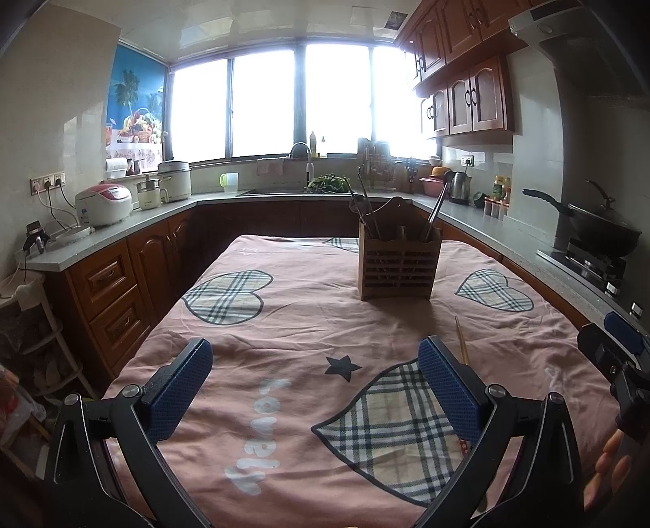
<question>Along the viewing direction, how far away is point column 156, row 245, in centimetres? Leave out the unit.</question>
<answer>113.2</answer>
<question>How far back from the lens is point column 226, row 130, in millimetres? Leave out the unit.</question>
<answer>2007</answer>
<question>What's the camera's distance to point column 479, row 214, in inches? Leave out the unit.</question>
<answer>43.6</answer>
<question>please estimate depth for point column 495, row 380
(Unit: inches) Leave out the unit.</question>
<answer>9.4</answer>
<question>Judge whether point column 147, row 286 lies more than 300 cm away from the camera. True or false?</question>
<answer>false</answer>
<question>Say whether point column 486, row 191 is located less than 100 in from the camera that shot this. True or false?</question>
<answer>true</answer>
